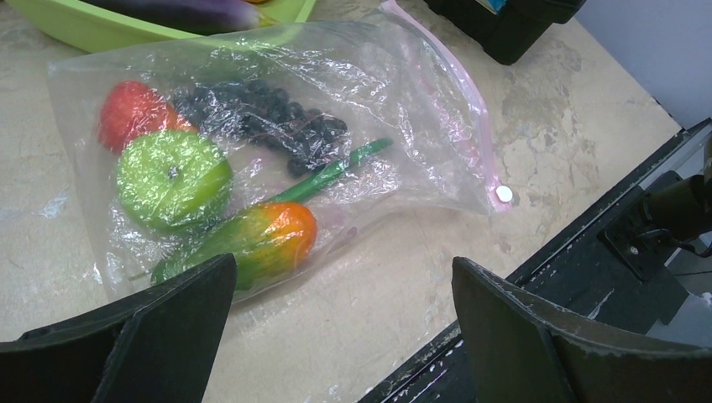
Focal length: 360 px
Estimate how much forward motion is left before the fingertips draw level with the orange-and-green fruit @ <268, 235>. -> 7.1 cm.
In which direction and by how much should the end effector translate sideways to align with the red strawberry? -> Left 15.2 cm.
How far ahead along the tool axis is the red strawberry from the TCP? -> 13.7 cm.
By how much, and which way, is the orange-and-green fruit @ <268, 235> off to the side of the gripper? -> Left 5.7 cm.
